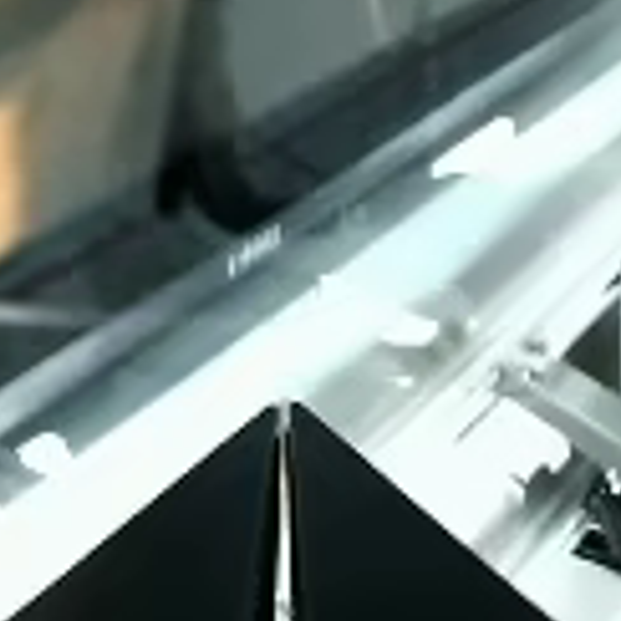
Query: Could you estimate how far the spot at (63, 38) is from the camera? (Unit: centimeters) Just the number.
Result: 35.5
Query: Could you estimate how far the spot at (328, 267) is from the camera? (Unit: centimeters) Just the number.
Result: 47.7
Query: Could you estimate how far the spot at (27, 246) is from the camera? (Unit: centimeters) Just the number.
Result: 36.4
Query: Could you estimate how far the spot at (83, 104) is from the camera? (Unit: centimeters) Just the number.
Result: 36.7
